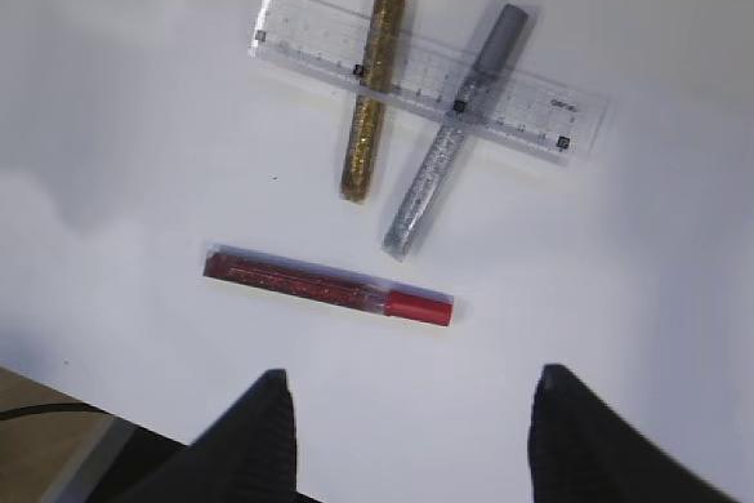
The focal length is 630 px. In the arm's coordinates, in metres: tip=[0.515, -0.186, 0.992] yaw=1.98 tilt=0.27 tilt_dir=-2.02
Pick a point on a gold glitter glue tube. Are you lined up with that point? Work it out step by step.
Gold glitter glue tube: at (388, 12)
Spot straight below the gripper: (472, 213)
Error right in the picture ~ -0.041 m
Error up in the picture ~ 0.095 m
Picture right, in the arm's axes = (cos(yaw), sin(yaw)) = (cos(1.98), sin(1.98)) = (-0.398, 0.917)
Picture up, in the arm's axes = (-sin(yaw), cos(yaw)) = (-0.917, -0.398)
Move = error right * picture right + error up * picture up = -0.041 * (-0.398, 0.917) + 0.095 * (-0.917, -0.398) = (-0.071, -0.075) m
New position = tip + move = (0.515, -0.186) + (-0.071, -0.075) = (0.444, -0.261) m
Length of the move = sqrt((-0.071)**2 + (-0.075)**2) = 0.103 m
Lined up (within 0.02 m)? 0.103 >= 0.02, so no
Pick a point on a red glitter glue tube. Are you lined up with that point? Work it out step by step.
Red glitter glue tube: at (281, 276)
Spot straight below the gripper: (472, 213)
Error right in the picture ~ -0.096 m
Error up in the picture ~ -0.033 m
Picture right, in the arm's axes = (cos(yaw), sin(yaw)) = (cos(1.98), sin(1.98)) = (-0.398, 0.917)
Picture up, in the arm's axes = (-sin(yaw), cos(yaw)) = (-0.917, -0.398)
Move = error right * picture right + error up * picture up = -0.096 * (-0.398, 0.917) + (-0.033) * (-0.917, -0.398) = (0.068, -0.075) m
New position = tip + move = (0.515, -0.186) + (0.068, -0.075) = (0.583, -0.261) m
Length of the move = sqrt(0.068**2 + (-0.075)**2) = 0.101 m
Lined up (within 0.02 m)? 0.101 >= 0.02, so no
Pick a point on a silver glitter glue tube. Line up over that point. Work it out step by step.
Silver glitter glue tube: at (471, 98)
Spot straight below the gripper: (472, 213)
Error right in the picture ~ -0.001 m
Error up in the picture ~ 0.056 m
Picture right, in the arm's axes = (cos(yaw), sin(yaw)) = (cos(1.98), sin(1.98)) = (-0.398, 0.917)
Picture up, in the arm's axes = (-sin(yaw), cos(yaw)) = (-0.917, -0.398)
Move = error right * picture right + error up * picture up = -0.001 * (-0.398, 0.917) + 0.056 * (-0.917, -0.398) = (-0.051, -0.023) m
New position = tip + move = (0.515, -0.186) + (-0.051, -0.023) = (0.464, -0.209) m
Length of the move = sqrt((-0.051)**2 + (-0.023)**2) = 0.056 m
Lined up to begin with (within 0.02 m)? 0.056 >= 0.02, so no
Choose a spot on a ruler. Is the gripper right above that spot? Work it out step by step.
Ruler: at (548, 120)
Spot straight below the gripper: (472, 213)
Error right in the picture ~ 0.035 m
Error up in the picture ~ 0.046 m
Picture right, in the arm's axes = (cos(yaw), sin(yaw)) = (cos(1.98), sin(1.98)) = (-0.398, 0.917)
Picture up, in the arm's axes = (-sin(yaw), cos(yaw)) = (-0.917, -0.398)
Move = error right * picture right + error up * picture up = 0.035 * (-0.398, 0.917) + 0.046 * (-0.917, -0.398) = (-0.056, 0.014) m
New position = tip + move = (0.515, -0.186) + (-0.056, 0.014) = (0.459, -0.172) m
Length of the move = sqrt((-0.056)**2 + 0.014**2) = 0.058 m
Lined up (within 0.02 m)? 0.058 >= 0.02, so no
